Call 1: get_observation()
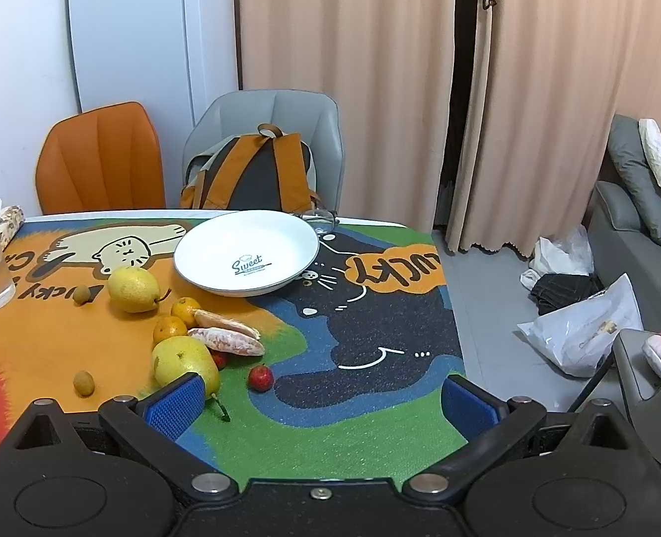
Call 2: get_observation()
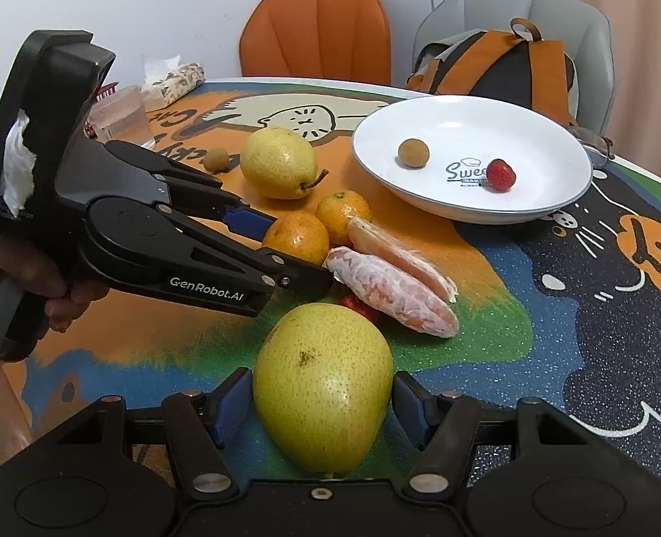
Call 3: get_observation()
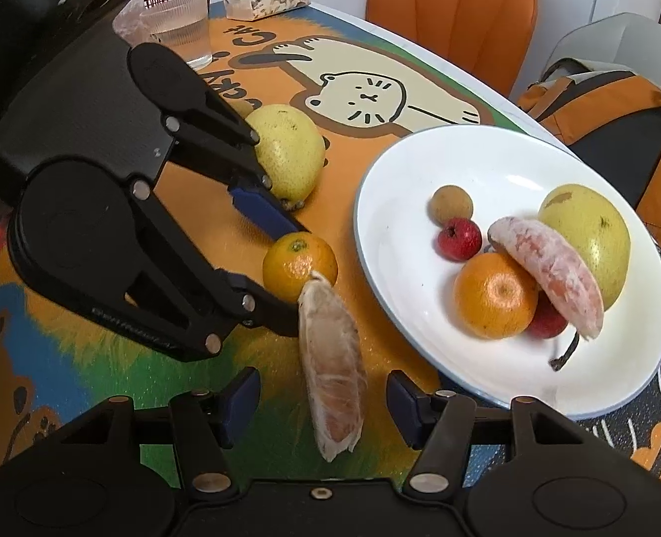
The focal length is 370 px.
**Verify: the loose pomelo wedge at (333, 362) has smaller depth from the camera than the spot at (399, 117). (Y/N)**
Y

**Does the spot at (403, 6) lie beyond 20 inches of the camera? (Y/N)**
Y

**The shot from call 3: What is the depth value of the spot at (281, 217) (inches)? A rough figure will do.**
Looks like 8 inches.

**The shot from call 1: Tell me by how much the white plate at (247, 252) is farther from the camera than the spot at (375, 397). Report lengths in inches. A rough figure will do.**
8 inches, approximately.

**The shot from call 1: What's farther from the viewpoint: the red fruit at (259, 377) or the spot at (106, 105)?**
The farther one is the spot at (106, 105).

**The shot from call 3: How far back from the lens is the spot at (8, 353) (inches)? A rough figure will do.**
I'd estimate 7 inches.

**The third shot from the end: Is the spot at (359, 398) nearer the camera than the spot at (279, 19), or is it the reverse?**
The spot at (359, 398) is nearer the lens.

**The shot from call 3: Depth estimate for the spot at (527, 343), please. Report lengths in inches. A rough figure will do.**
The spot at (527, 343) sits about 7 inches away.

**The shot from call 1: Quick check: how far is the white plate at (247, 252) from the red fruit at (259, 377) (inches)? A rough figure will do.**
10 inches or so.

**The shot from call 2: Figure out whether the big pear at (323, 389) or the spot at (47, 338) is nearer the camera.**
Closer: the big pear at (323, 389)

